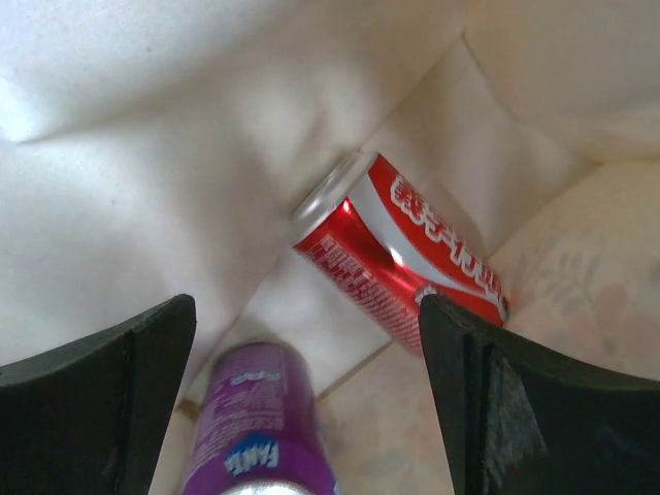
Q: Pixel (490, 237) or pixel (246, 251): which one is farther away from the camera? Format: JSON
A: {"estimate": "pixel (490, 237)"}
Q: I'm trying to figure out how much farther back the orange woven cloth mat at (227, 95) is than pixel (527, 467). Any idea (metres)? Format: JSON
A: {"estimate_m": null}
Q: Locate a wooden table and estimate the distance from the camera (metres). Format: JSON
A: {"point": null, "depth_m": null}
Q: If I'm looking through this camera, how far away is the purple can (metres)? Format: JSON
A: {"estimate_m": 0.168}
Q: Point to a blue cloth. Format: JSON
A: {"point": null}
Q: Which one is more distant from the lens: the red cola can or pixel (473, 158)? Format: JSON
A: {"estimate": "pixel (473, 158)"}
